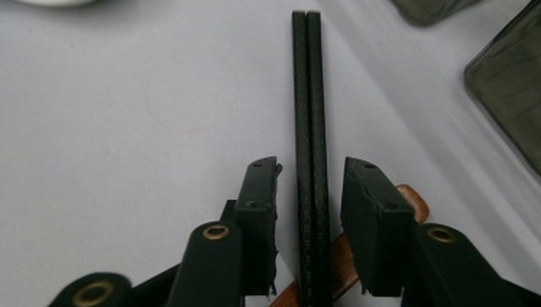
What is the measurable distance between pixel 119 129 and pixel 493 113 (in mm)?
150

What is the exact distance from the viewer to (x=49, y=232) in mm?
116

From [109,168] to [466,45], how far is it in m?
0.16

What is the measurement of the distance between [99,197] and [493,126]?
0.16 meters

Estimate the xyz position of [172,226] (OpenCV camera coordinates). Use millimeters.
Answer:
(-36, 27, 115)

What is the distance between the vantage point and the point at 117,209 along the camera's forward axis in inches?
4.64

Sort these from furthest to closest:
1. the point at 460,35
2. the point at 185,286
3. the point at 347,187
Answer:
the point at 460,35, the point at 347,187, the point at 185,286

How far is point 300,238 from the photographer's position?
0.11 m

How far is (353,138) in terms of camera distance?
125mm

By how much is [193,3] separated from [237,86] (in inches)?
1.97

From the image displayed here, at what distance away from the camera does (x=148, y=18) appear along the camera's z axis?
5.80 inches

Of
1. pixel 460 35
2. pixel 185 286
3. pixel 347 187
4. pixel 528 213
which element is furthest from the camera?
pixel 460 35

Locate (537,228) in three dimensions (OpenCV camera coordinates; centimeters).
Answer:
(9.7, 2.7, 11.1)

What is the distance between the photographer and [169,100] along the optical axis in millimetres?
133

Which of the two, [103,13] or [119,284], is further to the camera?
[103,13]

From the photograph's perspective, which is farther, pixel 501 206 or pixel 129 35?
pixel 129 35

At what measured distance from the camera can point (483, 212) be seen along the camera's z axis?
0.371 ft

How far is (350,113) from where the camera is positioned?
0.421ft

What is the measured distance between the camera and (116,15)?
0.15 metres

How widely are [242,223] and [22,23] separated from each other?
0.15 metres

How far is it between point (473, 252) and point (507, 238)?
6.9 cm

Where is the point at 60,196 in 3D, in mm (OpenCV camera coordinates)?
(-80, 16, 120)

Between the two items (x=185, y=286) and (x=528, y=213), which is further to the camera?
(x=528, y=213)
